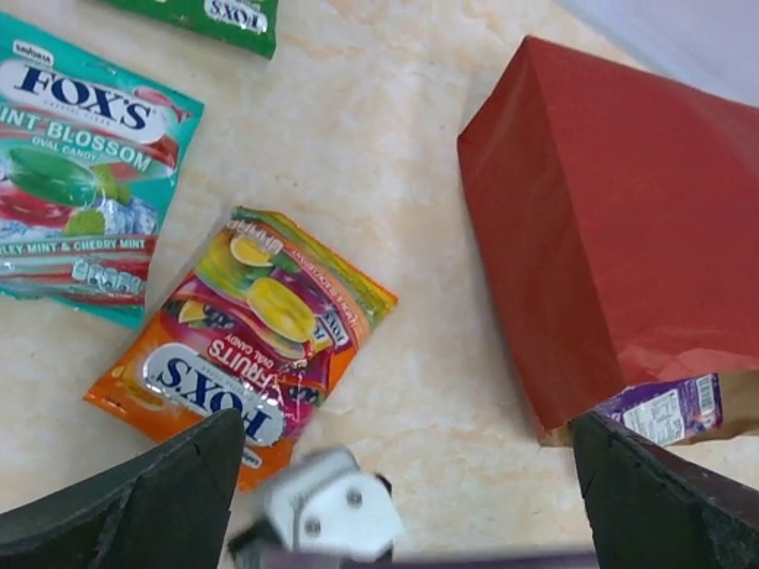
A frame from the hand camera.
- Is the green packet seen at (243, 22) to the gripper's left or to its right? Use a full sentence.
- To reach the green packet seen at (243, 22), the hand has to go left.
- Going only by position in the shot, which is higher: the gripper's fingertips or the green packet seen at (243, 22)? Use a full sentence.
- The green packet seen at (243, 22) is higher in the shot.
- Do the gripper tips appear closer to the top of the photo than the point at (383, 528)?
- Yes.
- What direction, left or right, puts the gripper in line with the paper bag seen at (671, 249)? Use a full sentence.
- Measured against the claw, the paper bag lies right.
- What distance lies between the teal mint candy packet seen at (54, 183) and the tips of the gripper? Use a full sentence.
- The teal mint candy packet seen at (54, 183) lies roughly 31.5 cm from the fingertips.
